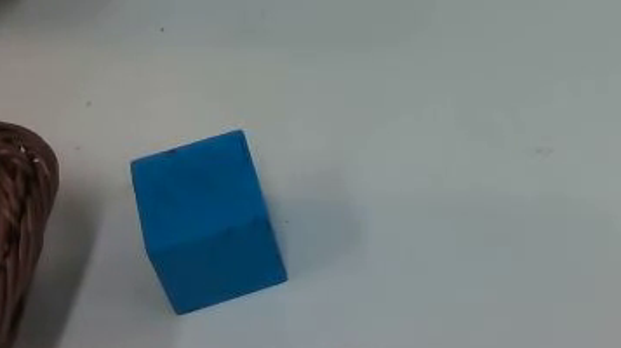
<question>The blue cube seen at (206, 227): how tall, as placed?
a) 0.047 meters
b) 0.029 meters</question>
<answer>a</answer>
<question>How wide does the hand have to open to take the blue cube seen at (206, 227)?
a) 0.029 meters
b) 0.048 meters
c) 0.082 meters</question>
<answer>b</answer>
